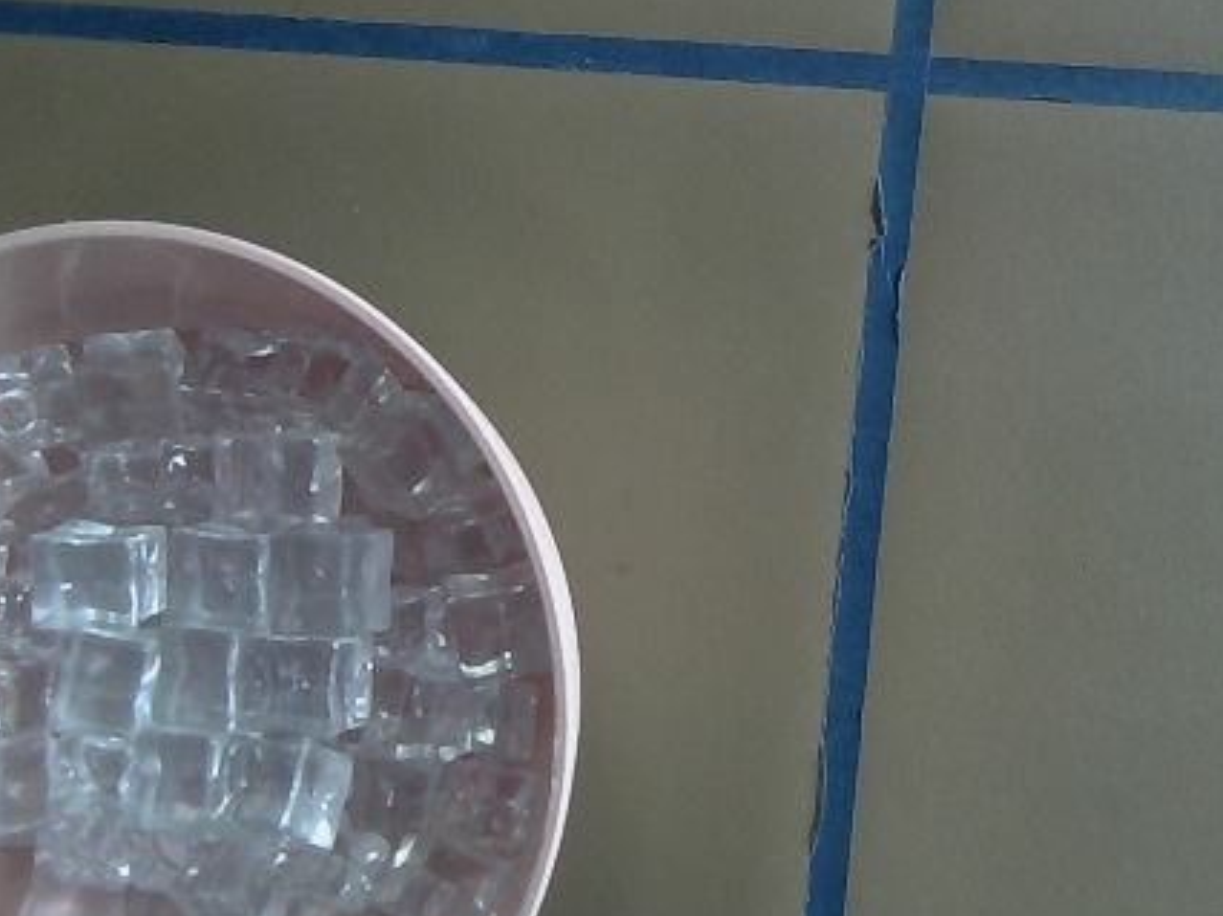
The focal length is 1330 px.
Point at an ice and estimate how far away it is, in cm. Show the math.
Position in the image: (101, 575)
Edge pixels: (33, 574), (165, 574)
Span in pixels = 165 − 33 = 132 px
True span ≈ 3.2 cm
Depth = focal length × true span / span in pixels = 1330 × 3.2 / 132 = 32.2 cm
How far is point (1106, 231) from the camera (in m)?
0.350
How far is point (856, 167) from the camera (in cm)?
35.9
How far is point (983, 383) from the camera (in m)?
0.352
